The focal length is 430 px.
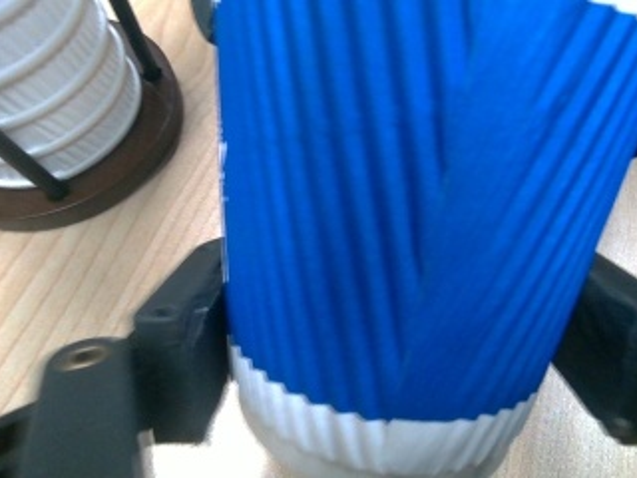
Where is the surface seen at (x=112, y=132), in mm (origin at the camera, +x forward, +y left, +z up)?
(170, 79, 41)

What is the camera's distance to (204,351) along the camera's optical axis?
0.071 metres

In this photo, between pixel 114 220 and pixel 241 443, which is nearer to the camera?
pixel 241 443

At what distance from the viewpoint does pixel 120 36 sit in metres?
0.176

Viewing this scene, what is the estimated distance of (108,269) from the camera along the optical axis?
0.166 m

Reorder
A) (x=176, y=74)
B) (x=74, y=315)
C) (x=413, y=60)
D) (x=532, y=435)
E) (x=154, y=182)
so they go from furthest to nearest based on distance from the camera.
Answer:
1. (x=176, y=74)
2. (x=154, y=182)
3. (x=74, y=315)
4. (x=532, y=435)
5. (x=413, y=60)

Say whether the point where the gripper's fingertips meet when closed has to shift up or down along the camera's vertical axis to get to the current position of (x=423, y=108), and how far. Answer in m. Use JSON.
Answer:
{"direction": "up", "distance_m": 0.021}

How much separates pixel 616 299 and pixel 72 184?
176 millimetres

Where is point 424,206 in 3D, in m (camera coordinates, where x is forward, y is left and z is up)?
(0.047, -0.012, 0.004)

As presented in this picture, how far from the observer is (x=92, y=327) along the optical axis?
157 mm

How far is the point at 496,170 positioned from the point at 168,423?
63mm

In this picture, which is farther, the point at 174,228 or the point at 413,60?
the point at 174,228

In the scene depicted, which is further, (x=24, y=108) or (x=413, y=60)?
(x=24, y=108)

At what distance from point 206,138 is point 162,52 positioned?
44 millimetres

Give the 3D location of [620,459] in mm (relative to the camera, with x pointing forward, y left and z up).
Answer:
(130, -95, -70)

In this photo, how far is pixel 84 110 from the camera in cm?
15.5

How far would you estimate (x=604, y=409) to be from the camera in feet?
0.232

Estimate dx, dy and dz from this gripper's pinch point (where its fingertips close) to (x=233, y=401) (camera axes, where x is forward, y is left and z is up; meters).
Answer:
(0.029, 0.043, -0.045)

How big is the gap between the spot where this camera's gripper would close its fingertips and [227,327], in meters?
0.047

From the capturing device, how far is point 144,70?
0.184m

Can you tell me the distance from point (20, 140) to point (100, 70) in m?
0.035

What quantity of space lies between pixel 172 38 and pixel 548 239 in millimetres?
217

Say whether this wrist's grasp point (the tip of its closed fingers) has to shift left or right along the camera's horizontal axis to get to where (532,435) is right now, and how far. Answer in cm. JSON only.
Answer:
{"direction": "right", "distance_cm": 5.3}

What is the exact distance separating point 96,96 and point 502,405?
16.0cm

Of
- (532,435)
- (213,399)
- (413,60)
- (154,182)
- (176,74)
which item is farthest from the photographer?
(176,74)

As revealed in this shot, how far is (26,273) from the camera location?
0.545 ft

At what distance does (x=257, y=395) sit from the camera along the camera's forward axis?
68mm
